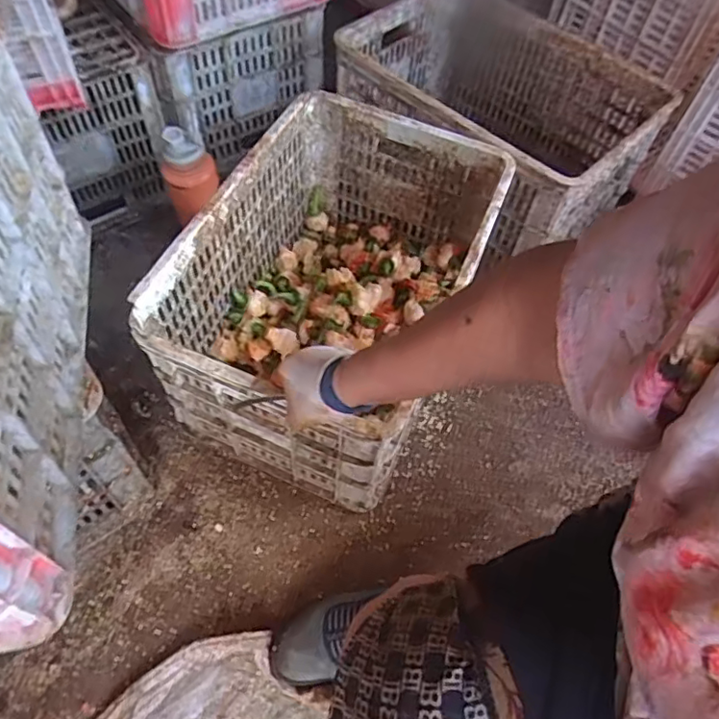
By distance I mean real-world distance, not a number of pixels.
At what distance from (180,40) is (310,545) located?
83.2 cm

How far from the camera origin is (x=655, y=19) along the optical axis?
1.006 m

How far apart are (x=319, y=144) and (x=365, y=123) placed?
101 mm

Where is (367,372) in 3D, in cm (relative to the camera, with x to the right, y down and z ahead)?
(0.7, 1.2, 52.7)

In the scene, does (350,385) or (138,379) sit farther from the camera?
(138,379)

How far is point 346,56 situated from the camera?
1.008 m

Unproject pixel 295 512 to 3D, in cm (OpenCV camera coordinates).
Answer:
(-9.4, 22.6, 87.3)

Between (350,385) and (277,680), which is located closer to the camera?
(350,385)

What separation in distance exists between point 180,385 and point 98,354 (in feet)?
0.943

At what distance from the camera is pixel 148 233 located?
1.152 meters

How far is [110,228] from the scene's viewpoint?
3.696 feet

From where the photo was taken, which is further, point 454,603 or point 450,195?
point 450,195

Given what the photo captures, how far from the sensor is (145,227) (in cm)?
114.9

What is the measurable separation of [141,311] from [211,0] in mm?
576

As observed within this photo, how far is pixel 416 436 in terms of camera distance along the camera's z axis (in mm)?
948

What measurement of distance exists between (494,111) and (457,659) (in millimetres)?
1178

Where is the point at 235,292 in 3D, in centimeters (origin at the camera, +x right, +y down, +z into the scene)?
(-19.3, -10.4, 92.4)

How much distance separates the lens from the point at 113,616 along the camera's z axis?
0.780 metres

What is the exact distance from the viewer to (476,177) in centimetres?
93.4

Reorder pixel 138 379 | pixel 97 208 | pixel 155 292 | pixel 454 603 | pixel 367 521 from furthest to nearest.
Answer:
pixel 97 208 > pixel 138 379 > pixel 367 521 > pixel 155 292 > pixel 454 603

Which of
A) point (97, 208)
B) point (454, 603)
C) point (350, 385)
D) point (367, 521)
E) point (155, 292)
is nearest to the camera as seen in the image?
point (454, 603)

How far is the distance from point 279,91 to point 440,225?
1.432 ft

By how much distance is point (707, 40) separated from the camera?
3.312 ft
